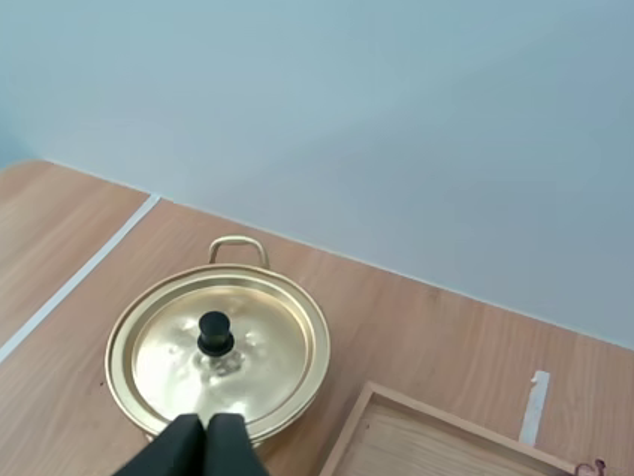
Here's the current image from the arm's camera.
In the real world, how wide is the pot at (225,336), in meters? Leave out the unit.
0.167
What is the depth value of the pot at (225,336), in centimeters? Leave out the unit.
42.3
